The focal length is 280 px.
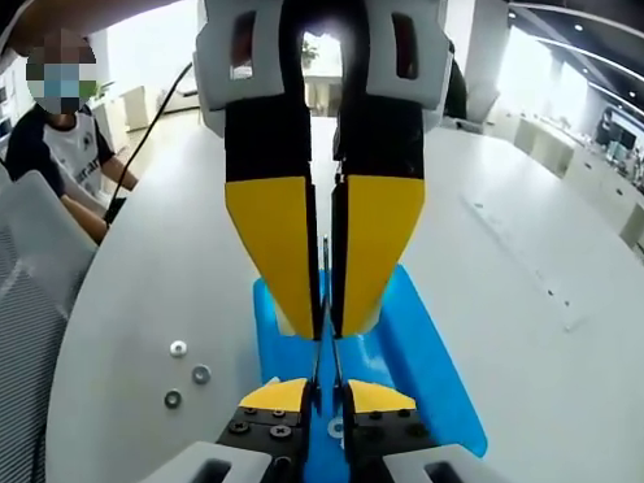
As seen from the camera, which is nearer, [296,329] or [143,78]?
[296,329]

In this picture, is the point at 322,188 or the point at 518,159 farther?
the point at 518,159

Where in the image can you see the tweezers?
(335,353)

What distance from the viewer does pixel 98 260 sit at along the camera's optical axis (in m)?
0.271

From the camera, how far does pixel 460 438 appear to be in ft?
0.412

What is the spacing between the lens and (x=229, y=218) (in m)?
0.345

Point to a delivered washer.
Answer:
(336, 427)

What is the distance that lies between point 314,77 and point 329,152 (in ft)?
6.343

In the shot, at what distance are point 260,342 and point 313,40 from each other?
3.418 m

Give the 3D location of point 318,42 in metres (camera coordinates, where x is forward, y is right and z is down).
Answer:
(2.612, -0.057, -2.351)

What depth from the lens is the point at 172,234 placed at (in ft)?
1.039

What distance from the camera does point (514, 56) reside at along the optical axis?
260.7 cm

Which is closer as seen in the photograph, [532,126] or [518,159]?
[518,159]

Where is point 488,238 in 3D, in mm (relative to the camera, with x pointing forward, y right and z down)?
(348, 243, -8)

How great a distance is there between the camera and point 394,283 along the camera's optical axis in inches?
8.85

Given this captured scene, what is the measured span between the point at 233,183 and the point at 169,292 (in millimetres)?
234

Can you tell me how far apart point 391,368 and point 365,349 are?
0.027 meters

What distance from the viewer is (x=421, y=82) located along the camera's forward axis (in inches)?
2.54

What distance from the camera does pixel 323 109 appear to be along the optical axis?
283.9 centimetres
